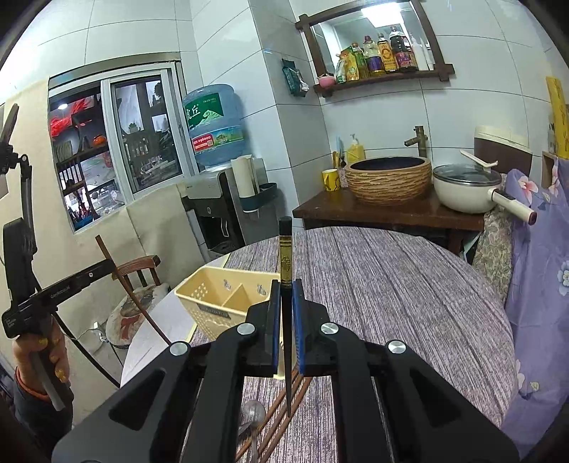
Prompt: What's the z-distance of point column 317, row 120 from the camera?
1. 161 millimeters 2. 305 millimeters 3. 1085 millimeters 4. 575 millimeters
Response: 3. 1085 millimeters

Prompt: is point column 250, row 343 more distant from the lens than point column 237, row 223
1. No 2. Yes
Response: 1. No

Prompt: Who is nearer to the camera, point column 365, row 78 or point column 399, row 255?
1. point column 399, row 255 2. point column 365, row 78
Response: 1. point column 399, row 255

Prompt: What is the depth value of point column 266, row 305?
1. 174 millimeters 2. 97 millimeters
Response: 2. 97 millimeters

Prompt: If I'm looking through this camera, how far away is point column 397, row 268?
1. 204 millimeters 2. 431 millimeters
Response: 2. 431 millimeters

